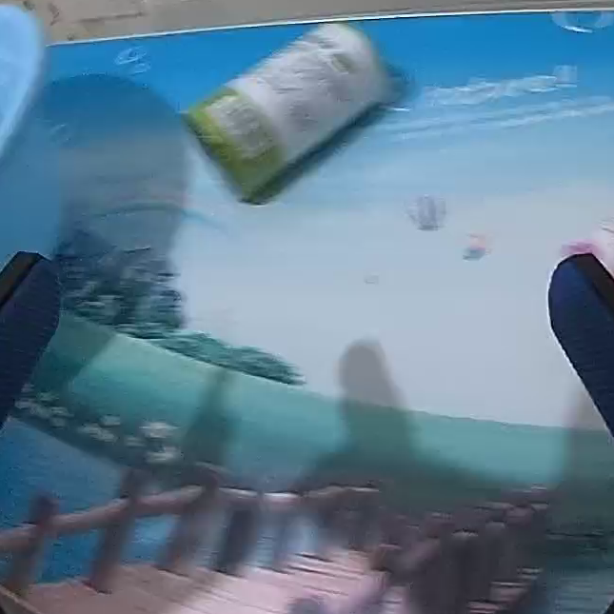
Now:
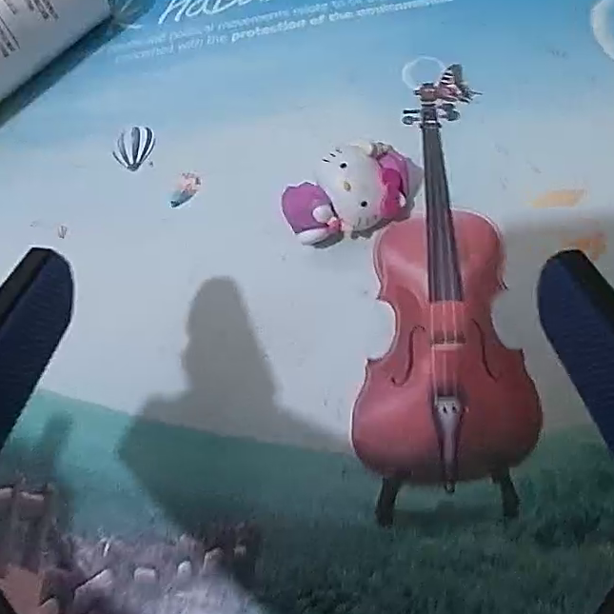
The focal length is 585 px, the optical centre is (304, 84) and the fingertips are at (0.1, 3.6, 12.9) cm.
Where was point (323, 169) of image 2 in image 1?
[596, 235]
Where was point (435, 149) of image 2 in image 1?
out of view
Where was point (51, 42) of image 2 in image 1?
[337, 120]
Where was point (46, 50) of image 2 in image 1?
[331, 127]
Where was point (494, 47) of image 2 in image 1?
out of view
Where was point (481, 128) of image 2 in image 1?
out of view
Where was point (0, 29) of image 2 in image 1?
[305, 107]
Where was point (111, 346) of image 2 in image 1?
[434, 370]
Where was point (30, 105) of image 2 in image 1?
[316, 171]
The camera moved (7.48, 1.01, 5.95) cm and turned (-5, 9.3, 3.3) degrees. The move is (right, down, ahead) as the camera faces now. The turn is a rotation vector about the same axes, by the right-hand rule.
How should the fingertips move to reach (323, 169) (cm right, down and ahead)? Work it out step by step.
In image 1: (596, 235)
Lens distortion: too large to triangulate
Estimated depth ≈ 15.7 cm
Right of the camera = (x - centre x) · depth / focal length = (323 - 304) · 15.7 / 585 = 0.5 cm
Down from the camera = (y - centre y) · depth / focal length = (169 - 84) · 15.7 / 585 = 2.3 cm
Offset = (right, down, depth) - fingertips = (0.5, 2.3, 15.7) - (0.1, 3.6, 12.9) = (0.4, -1.3, 2.8) cm
Between the fingers? no
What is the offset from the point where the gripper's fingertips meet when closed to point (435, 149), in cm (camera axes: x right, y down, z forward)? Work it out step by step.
In image 1: out of view, so can't triangulate
Estimated depth ≈ 17.7 cm
Right of the camera = (x - centre x) · depth / focal length = (435 - 304) · 17.7 / 585 = 4.0 cm
Down from the camera = (y - centre y) · depth / focal length = (149 - 84) · 17.7 / 585 = 2.0 cm
Offset = (right, down, depth) - fingertips = (4.0, 2.0, 17.7) - (0.1, 3.6, 12.9) = (3.9, -1.6, 4.8) cm
Between the fingers? no
